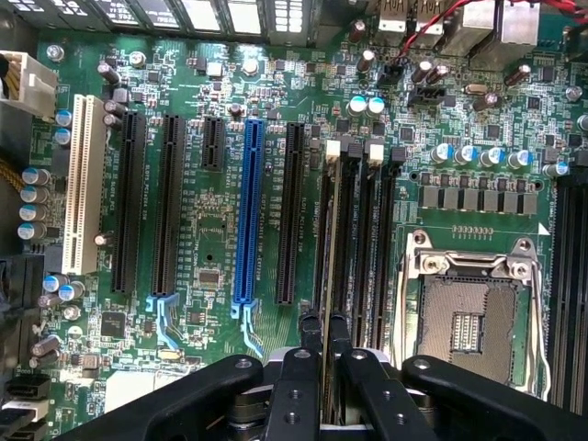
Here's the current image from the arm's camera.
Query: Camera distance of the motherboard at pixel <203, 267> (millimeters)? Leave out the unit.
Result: 186
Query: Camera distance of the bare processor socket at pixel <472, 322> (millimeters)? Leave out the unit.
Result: 186
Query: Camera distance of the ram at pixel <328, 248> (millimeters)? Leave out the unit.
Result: 185
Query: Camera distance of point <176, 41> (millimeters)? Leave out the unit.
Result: 186
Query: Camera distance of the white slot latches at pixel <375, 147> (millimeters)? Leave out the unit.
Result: 170
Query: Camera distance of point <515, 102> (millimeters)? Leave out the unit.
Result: 189
